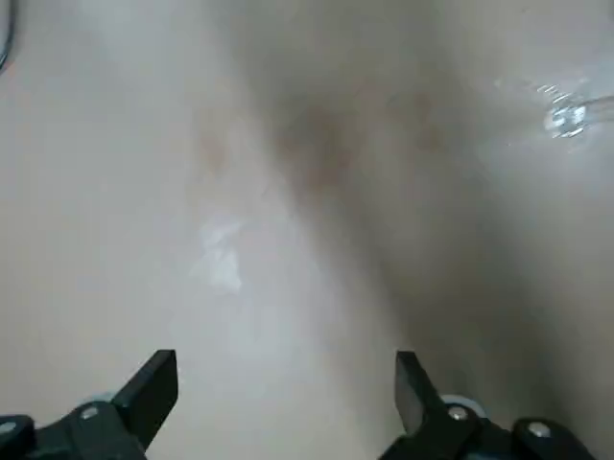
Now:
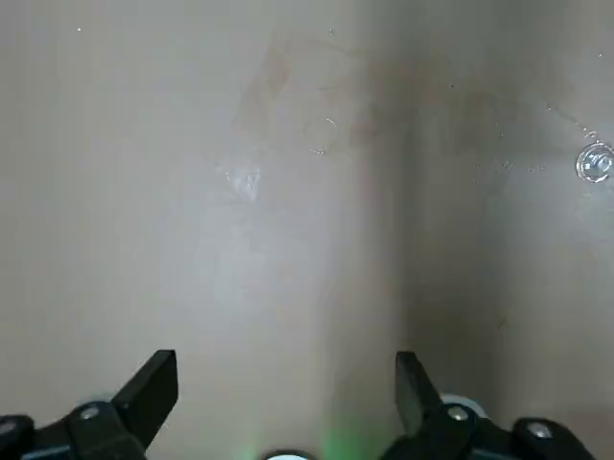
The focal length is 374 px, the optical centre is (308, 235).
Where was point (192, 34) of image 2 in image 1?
[111, 151]
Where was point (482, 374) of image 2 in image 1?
[543, 368]
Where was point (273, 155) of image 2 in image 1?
[241, 238]
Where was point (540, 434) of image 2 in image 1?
on the gripper
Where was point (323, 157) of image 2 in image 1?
[293, 220]
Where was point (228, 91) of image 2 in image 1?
[170, 193]
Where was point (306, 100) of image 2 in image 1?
[252, 170]
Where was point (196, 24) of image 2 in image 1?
[111, 141]
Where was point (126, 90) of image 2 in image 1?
[65, 233]
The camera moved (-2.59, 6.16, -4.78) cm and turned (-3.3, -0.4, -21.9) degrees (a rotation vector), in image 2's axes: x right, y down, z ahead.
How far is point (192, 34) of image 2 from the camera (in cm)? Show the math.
In image 1: (111, 151)
Lens distortion: small
Without the rotation = (111, 151) rotated by (3.3, 0.4, 21.9) degrees = (161, 60)
Disparity in x = 161 - 192 = -31 px
Pixels from centre = 161 - 308 = -147 px
Depth = (focal length · move right - pixels from centre · move ahead) / disparity = (374 · (-2.59) - (-147) · (-4.78)) / (-31) = (-968.66 - 702.66) / (-31) = -1671.32 / (-31) = 53.9 cm
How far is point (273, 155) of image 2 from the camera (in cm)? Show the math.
In image 1: (241, 238)
Lens distortion: small
Without the rotation = (241, 238) rotated by (3.3, 0.4, 21.9) degrees = (251, 192)
Disparity in y = 192 - 155 = 37 px
Pixels from centre = 192 - 235 = -43 px
Depth = (focal length · move down - pixels from centre · move ahead) / disparity = (374 · 6.16 - (-43) · (-4.78)) / 37 = (2303.84 - 205.54) / 37 = 2098.3 / 37 = 56.7 cm
